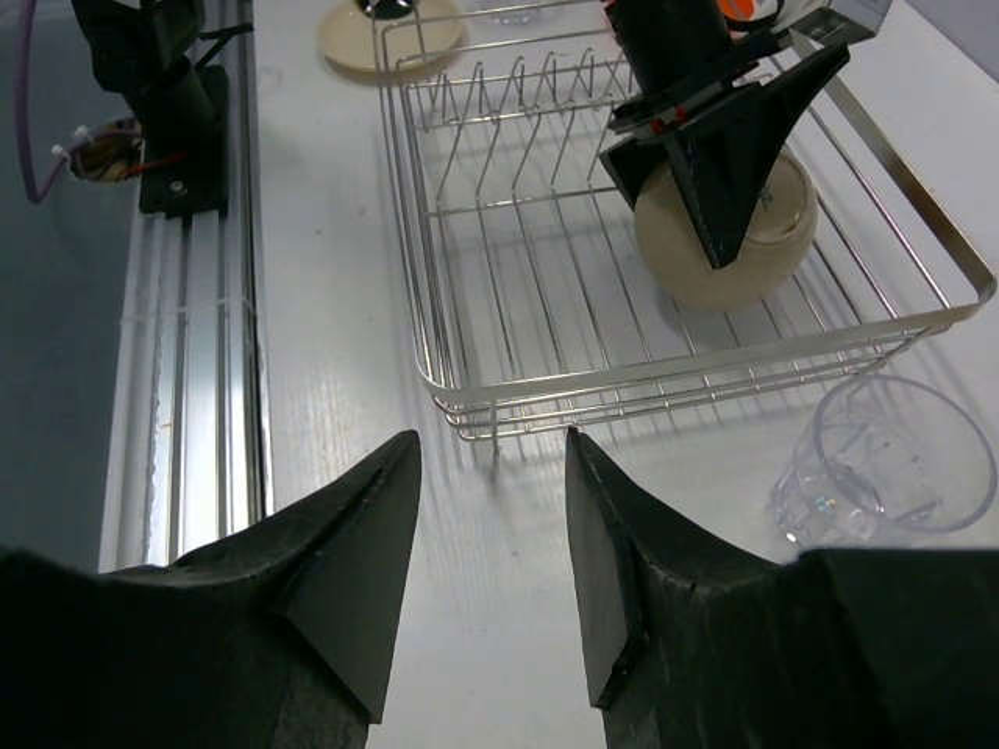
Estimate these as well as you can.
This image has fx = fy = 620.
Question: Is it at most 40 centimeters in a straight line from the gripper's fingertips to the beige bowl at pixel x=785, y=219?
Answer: yep

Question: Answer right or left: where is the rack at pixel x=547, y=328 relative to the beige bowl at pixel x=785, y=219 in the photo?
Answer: left

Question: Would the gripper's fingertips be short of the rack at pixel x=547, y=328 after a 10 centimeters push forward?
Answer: yep

